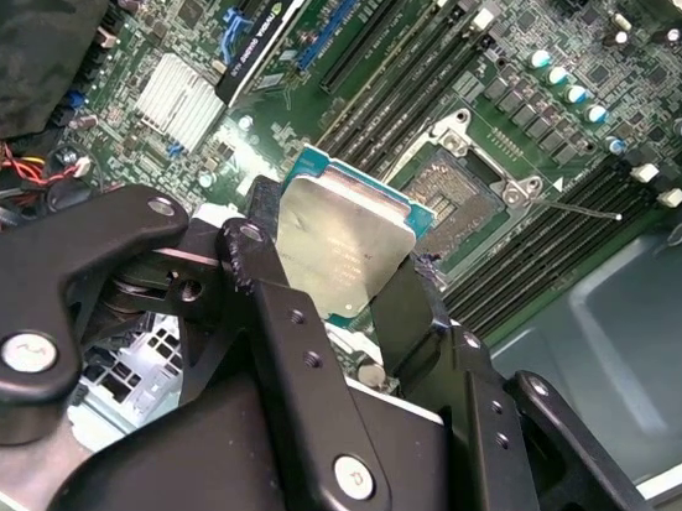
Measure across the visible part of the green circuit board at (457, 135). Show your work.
Real size: about 35.6 cm
Opposite edges: (71, 135), (680, 135)
Size in pixels = 680 - 71 = 609 px
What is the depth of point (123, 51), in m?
0.29
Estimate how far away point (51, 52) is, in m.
0.25
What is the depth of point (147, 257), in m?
0.10
